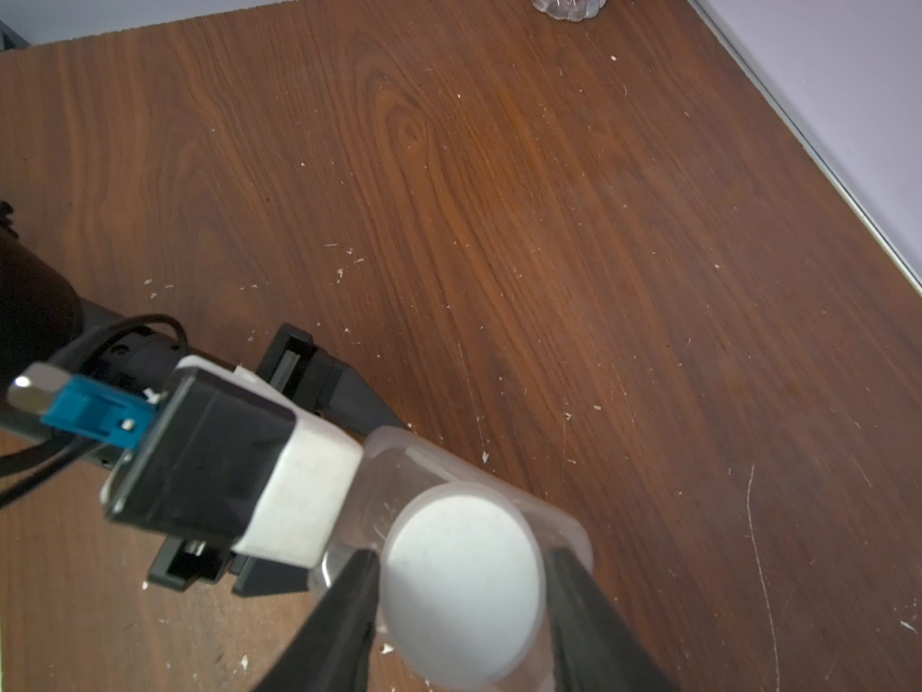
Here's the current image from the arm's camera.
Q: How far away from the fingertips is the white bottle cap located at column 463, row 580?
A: 0.3 inches
